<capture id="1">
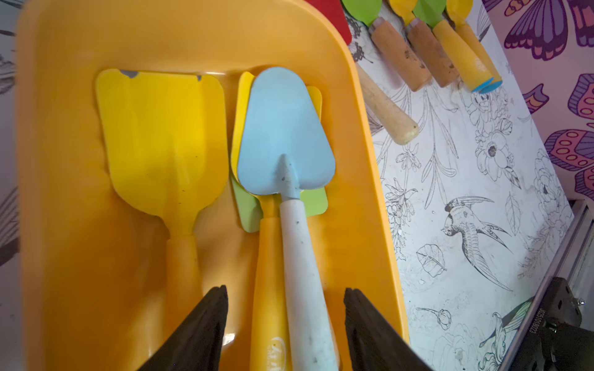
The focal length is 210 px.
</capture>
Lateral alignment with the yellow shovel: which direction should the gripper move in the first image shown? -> left
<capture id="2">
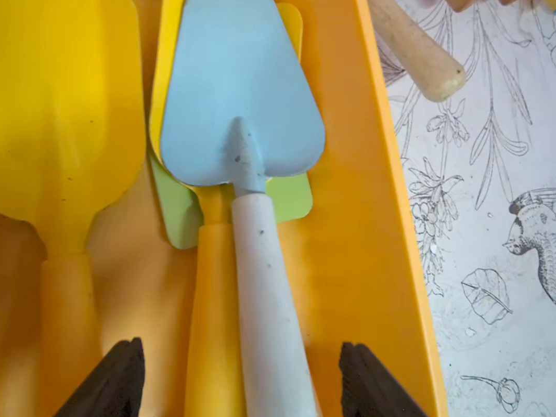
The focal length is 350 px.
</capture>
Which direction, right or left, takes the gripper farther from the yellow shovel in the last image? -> right
